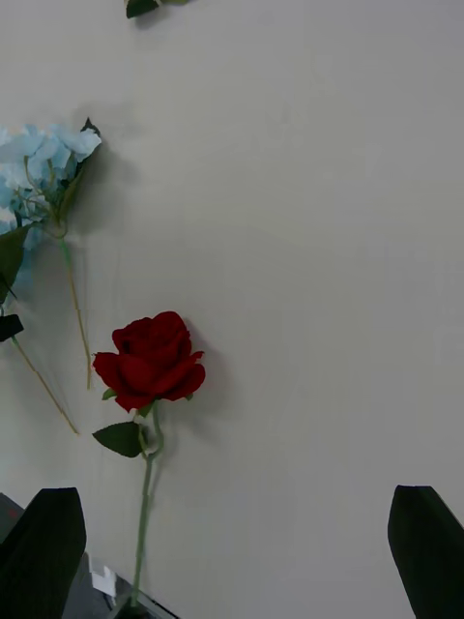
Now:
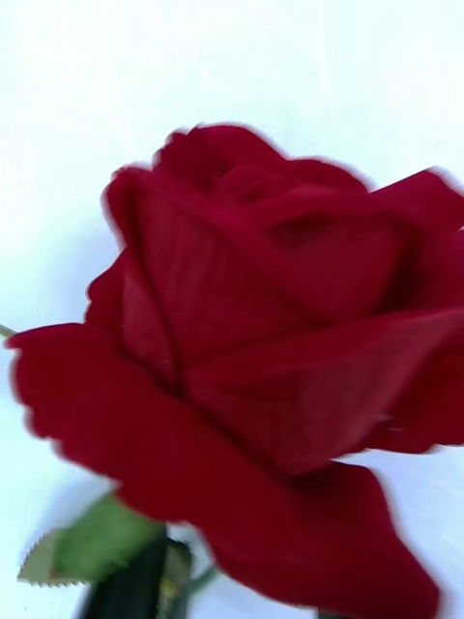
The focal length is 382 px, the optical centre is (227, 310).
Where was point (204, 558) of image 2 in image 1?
[175, 442]
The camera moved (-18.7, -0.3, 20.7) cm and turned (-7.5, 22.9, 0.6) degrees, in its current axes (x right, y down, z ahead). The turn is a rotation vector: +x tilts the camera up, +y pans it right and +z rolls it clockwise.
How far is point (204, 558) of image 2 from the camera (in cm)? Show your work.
In image 1: (175, 442)
Lens distortion: small
Without the rotation = (175, 442) rotated by (7.5, -22.9, -0.6) degrees = (8, 404)
Shift in x = 8 − 204 = -196 px
Pixels from centre = 8 − 227 = -219 px
Depth = (focal length × move right − pixels from centre × move ahead) ÷ shift = (382 × (-18.7) − (-219) × 20.7) ÷ (-196) = (-7143.4 − (-4533.3)) ÷ (-196) = -2610.1 ÷ (-196) = 13.3 cm
